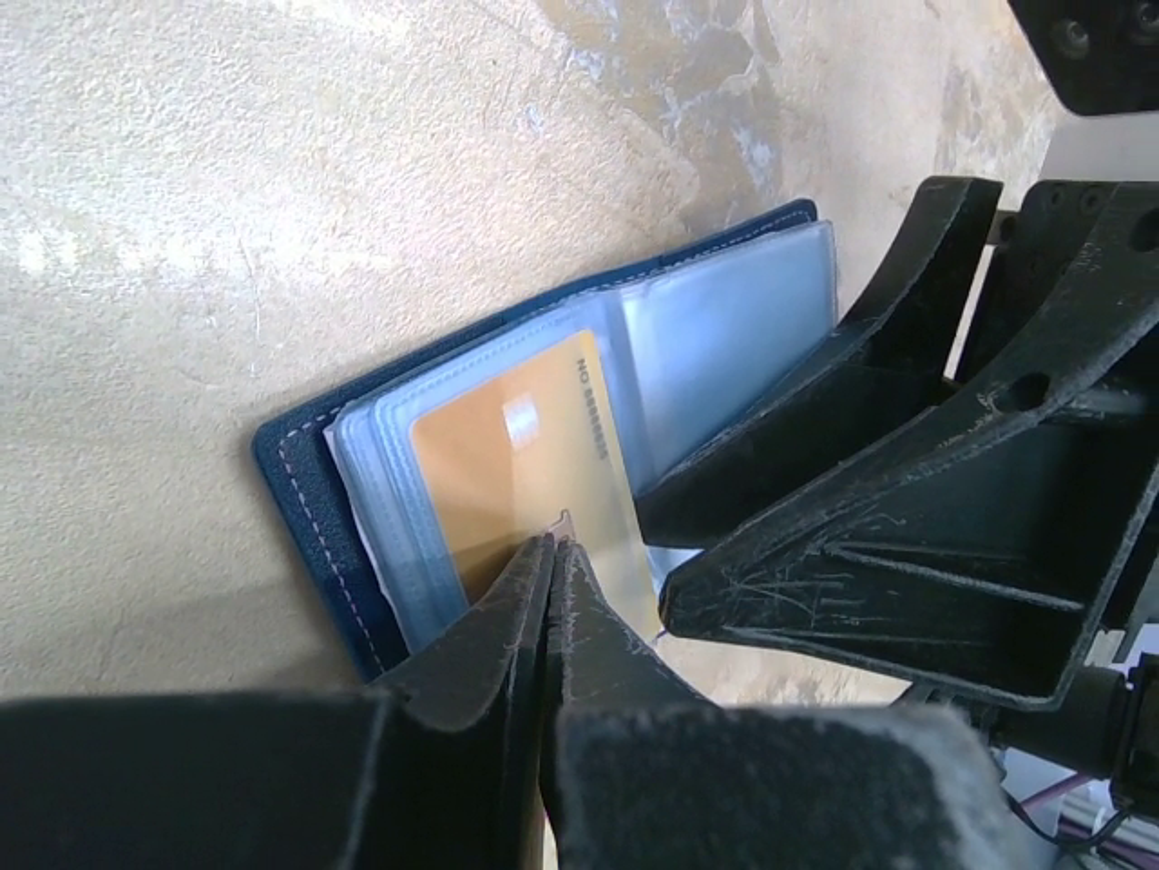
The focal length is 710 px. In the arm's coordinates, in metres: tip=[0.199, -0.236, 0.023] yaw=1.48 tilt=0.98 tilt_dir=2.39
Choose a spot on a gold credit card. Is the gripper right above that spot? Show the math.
Gold credit card: pixel (520, 461)
Where the gripper would land: (505, 541)
Offset right in the picture ~ -0.003 m
Offset up in the picture ~ 0.020 m
Picture right, in the arm's axes = (cos(yaw), sin(yaw)) = (cos(1.48), sin(1.48)) = (0.091, 0.996)
Picture up, in the arm's axes = (-sin(yaw), cos(yaw)) = (-0.996, 0.091)
Move = offset right * picture right + offset up * picture up = -0.003 * (0.091, 0.996) + 0.020 * (-0.996, 0.091) = (-0.020, -0.001) m
Goal = tip + move = (0.199, -0.236) + (-0.020, -0.001) = (0.179, -0.237) m
Distance to move = sqrt((-0.020)**2 + (-0.001)**2) = 0.02002 m
Lined up (within 0.02 m)? 0.02002 >= 0.02, so no
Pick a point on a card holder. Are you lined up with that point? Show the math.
Card holder: pixel (292, 452)
Where the gripper would land: (505, 541)
Offset right in the picture ~ -0.049 m
Offset up in the picture ~ 0.026 m
Picture right, in the arm's axes = (cos(yaw), sin(yaw)) = (cos(1.48), sin(1.48)) = (0.091, 0.996)
Picture up, in the arm's axes = (-sin(yaw), cos(yaw)) = (-0.996, 0.091)
Move = offset right * picture right + offset up * picture up = -0.049 * (0.091, 0.996) + 0.026 * (-0.996, 0.091) = (-0.030, -0.046) m
Goal = tip + move = (0.199, -0.236) + (-0.030, -0.046) = (0.169, -0.282) m
Distance to move = sqrt((-0.030)**2 + (-0.046)**2) = 0.055 m
Lined up (within 0.02 m)? 0.055 >= 0.02, so no
